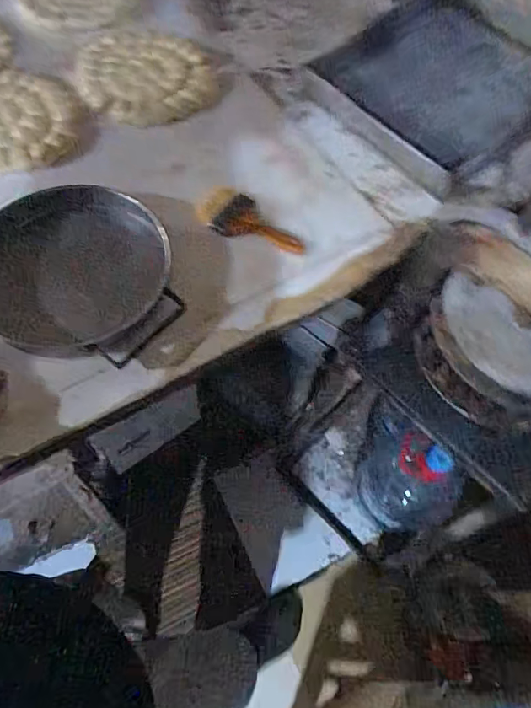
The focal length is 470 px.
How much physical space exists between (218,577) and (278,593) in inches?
7.48

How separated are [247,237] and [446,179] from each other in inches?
16.25

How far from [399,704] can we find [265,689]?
0.36m

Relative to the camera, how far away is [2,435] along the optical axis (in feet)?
2.23

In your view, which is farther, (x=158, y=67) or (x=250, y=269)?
(x=158, y=67)

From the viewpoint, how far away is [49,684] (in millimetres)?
499

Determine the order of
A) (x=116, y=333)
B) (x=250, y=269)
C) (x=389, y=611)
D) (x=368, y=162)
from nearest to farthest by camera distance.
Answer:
(x=116, y=333), (x=250, y=269), (x=368, y=162), (x=389, y=611)

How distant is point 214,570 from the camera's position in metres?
1.47

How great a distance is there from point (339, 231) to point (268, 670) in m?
1.23

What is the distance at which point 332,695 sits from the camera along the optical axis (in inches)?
51.99

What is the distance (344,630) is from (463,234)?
3.941ft

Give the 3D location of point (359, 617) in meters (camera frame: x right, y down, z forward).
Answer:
(0.282, 0.790, 1.415)

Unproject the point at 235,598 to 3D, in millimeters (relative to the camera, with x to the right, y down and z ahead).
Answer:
(-91, 748, 1440)

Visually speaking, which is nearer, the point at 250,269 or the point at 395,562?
the point at 250,269

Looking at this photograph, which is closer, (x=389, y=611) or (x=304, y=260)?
(x=304, y=260)

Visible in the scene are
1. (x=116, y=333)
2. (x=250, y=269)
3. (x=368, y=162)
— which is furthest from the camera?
(x=368, y=162)

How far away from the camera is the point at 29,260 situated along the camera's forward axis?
30.44 inches

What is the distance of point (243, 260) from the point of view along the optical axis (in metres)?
0.85

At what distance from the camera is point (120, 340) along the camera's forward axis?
75.7 cm

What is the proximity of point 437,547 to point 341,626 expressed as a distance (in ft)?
1.22

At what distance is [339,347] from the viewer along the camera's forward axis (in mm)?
1101

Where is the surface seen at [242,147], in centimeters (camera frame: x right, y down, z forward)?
(-4.9, -43.5, 99.6)

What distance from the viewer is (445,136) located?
46.53 inches
